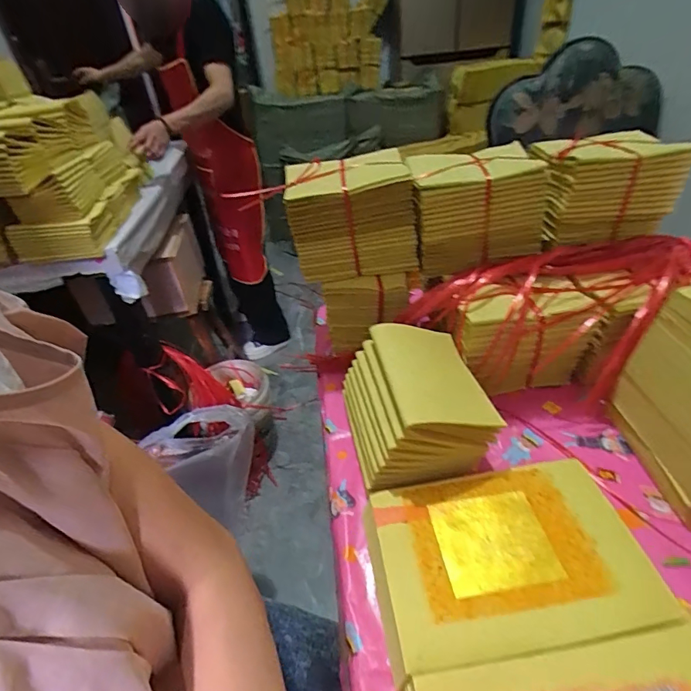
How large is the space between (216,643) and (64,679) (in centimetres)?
11.4

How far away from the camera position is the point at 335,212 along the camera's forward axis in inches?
22.06

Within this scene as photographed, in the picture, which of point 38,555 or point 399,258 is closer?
point 38,555

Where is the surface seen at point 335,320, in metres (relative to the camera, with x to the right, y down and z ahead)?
(-0.015, -0.037, 0.630)

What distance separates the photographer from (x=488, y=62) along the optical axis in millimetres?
2206

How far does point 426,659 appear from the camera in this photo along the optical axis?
1.090ft

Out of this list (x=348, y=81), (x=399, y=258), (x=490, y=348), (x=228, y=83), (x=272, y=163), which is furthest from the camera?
(x=272, y=163)

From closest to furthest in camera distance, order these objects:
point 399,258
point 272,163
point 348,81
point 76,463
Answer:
point 76,463
point 399,258
point 348,81
point 272,163

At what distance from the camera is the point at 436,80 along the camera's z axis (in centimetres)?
208.5

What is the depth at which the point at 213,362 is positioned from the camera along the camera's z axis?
1.469m

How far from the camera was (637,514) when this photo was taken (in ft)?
1.461

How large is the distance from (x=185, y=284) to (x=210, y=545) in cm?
123.7

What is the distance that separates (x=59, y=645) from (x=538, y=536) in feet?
1.241

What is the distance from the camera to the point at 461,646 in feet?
1.108

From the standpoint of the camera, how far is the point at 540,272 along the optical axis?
561 mm

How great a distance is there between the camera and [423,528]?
422 millimetres

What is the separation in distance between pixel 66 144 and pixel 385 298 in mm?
848

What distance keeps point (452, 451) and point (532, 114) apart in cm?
101.3

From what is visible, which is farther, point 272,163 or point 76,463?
point 272,163

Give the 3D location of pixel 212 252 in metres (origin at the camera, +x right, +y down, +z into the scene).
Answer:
(-0.581, -0.408, 1.897)

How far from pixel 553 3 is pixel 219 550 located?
2.532m

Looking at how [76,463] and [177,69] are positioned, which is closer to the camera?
[76,463]

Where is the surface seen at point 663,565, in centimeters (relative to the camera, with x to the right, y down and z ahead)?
(29.9, 20.7, 40.7)
